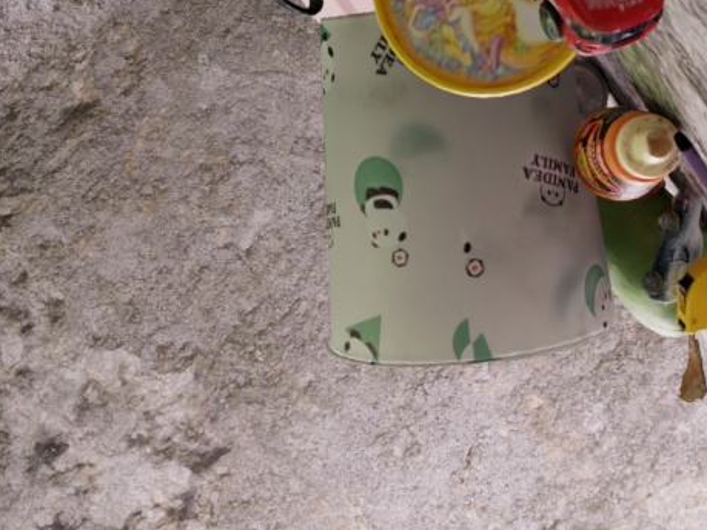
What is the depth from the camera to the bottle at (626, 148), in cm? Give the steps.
Edge pixels: (572, 151), (680, 151)
Actual span across the view ~ 7.3 cm
Span in the image = 680 - 572 = 108 px
Focal length ~ 1410 px
Distance from the camera = focal length * actual span / span in the image = 1410 * 7.3 / 108 = 95.3 cm
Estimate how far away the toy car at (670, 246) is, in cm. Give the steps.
Edge pixels: (690, 188), (661, 302)
Actual span across the view ~ 8.6 cm
Span in the image = sqrt((690 - 661)**2 + (302 - 188)**2) = 118 px
Distance from the camera = focal length * actual span / span in the image = 1410 * 8.6 / 118 = 102.8 cm
